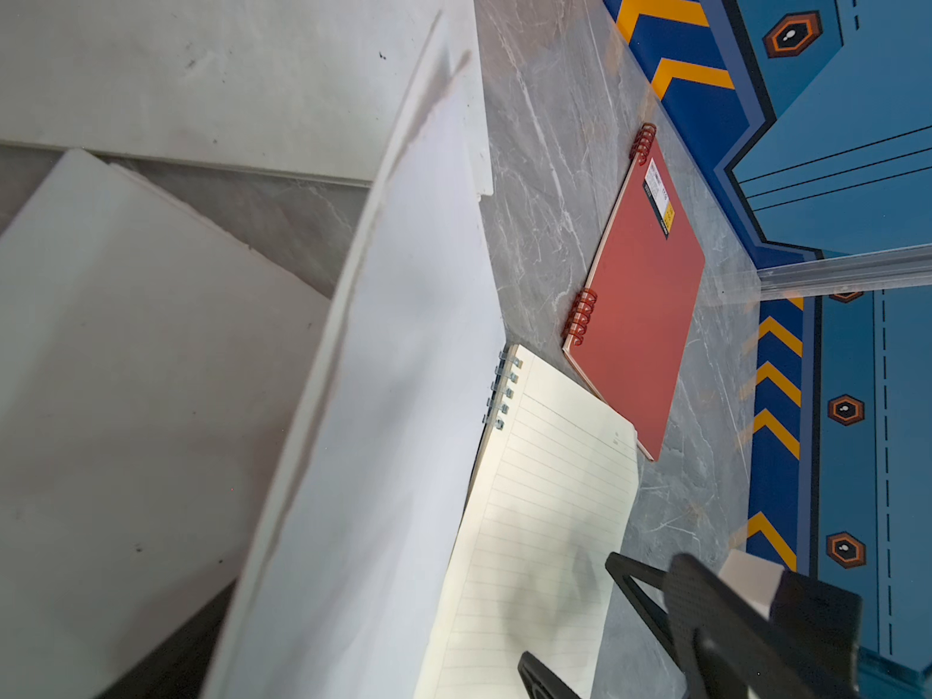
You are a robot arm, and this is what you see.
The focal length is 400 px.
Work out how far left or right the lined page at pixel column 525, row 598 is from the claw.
Right by 0.031 m
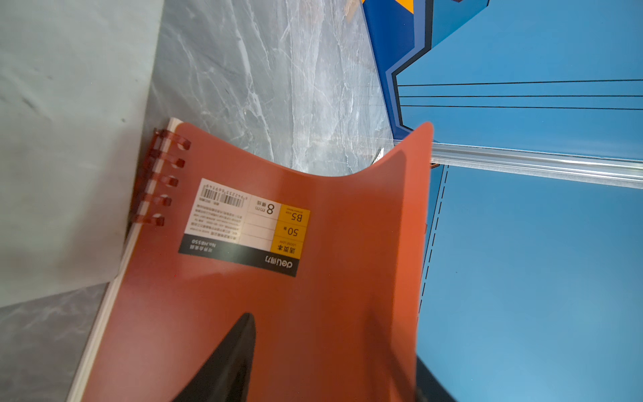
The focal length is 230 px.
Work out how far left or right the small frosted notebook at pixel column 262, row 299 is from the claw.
Left by 0.031 m
